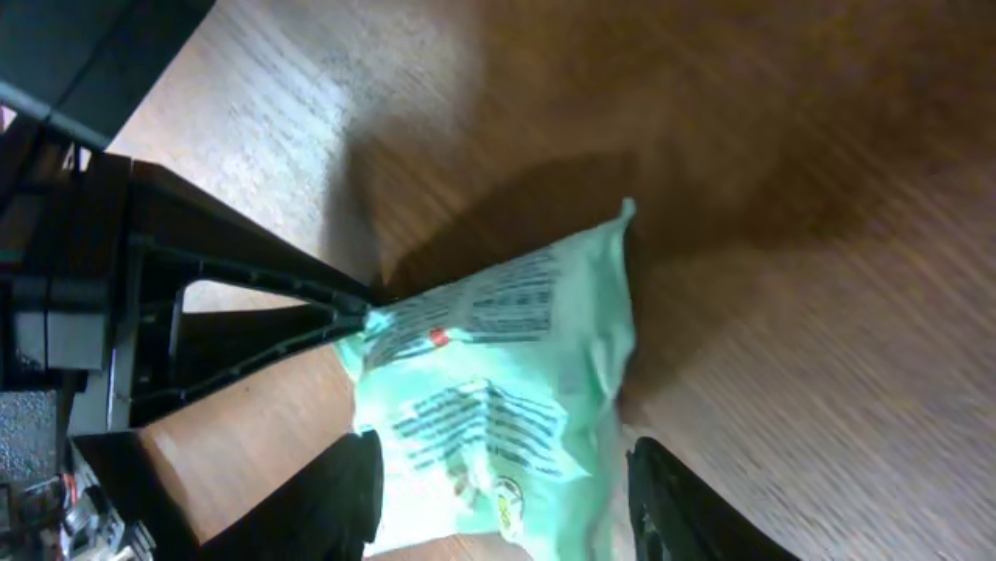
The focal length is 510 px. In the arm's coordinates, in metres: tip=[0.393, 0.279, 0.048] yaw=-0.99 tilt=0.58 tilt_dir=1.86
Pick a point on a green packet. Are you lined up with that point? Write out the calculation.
Green packet: at (486, 360)
Spot straight below the gripper: (548, 409)
Offset right in the image ≈ -0.017 m
Offset up in the image ≈ 0.007 m
Image right, in the arm's axes = (cos(yaw), sin(yaw)) = (cos(-0.99), sin(-0.99)) = (0.549, -0.836)
Image up, in the arm's axes = (-sin(yaw), cos(yaw)) = (0.836, 0.549)
Move = offset right × image right + offset up × image up = -0.017 × (0.549, -0.836) + 0.007 × (0.836, 0.549) = (-0.003, 0.018) m
Target = tip + move = (0.393, 0.279) + (-0.003, 0.018) = (0.390, 0.297) m
Length of the move = √((-0.003)² + 0.018²) = 0.018 m
Lined up (within 0.02 m)? 0.018 < 0.02, so yes
